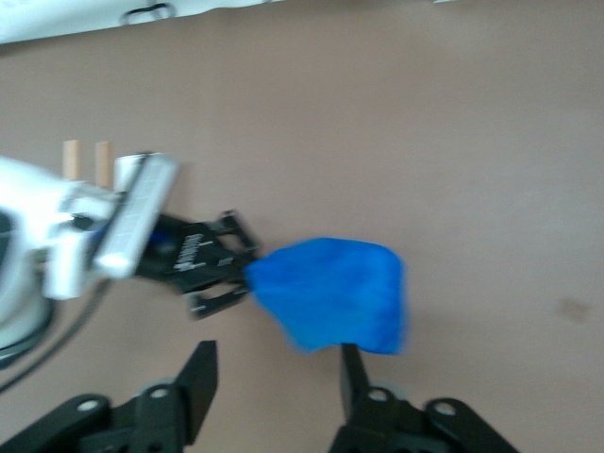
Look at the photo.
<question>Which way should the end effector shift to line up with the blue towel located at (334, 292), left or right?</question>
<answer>right</answer>
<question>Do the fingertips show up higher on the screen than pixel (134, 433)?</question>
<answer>yes</answer>
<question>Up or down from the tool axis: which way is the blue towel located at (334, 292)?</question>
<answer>down</answer>
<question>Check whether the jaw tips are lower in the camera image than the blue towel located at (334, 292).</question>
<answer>yes</answer>
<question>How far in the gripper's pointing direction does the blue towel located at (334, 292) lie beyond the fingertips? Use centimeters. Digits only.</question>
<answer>22.4</answer>
